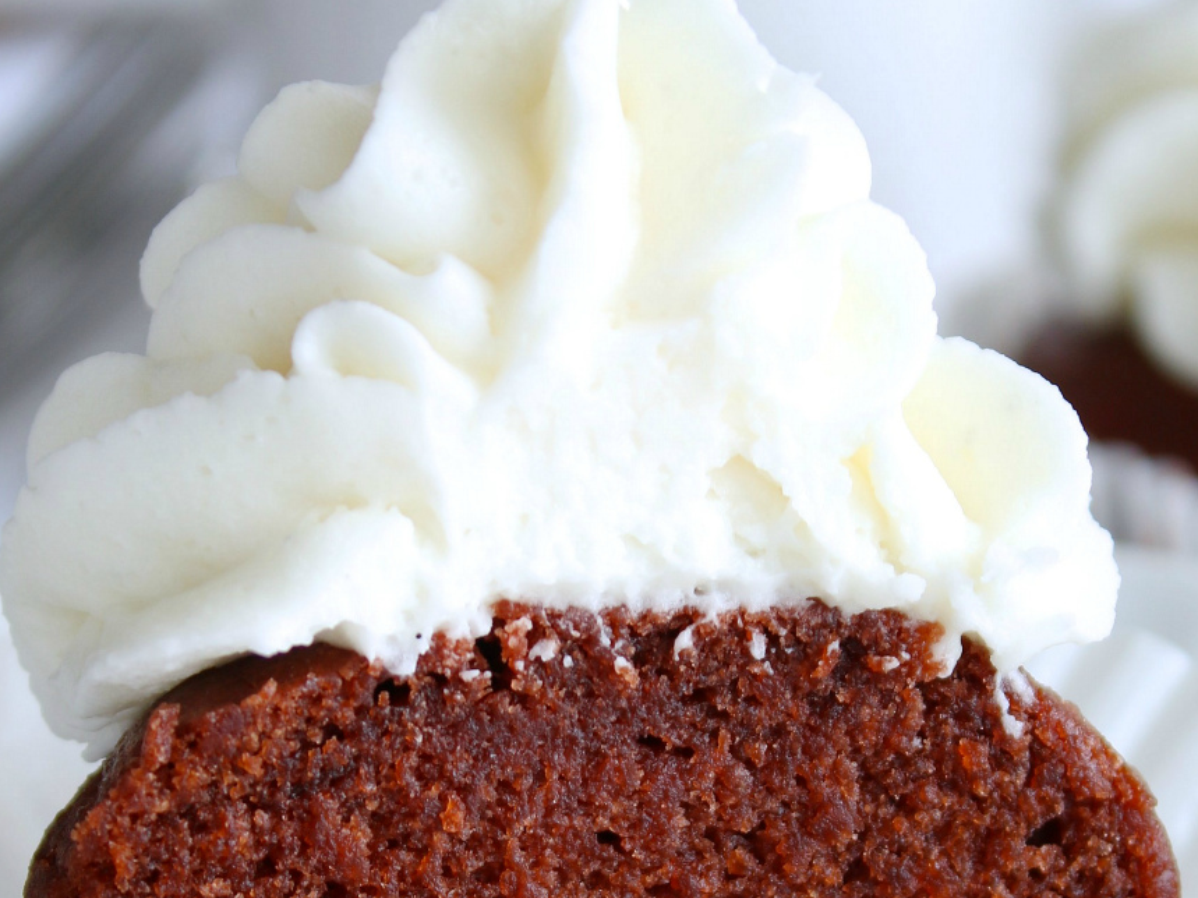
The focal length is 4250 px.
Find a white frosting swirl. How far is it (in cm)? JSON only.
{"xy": [540, 366], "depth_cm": 21.6}
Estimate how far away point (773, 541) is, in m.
0.221
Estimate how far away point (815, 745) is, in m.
0.225
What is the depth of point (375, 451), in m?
0.217
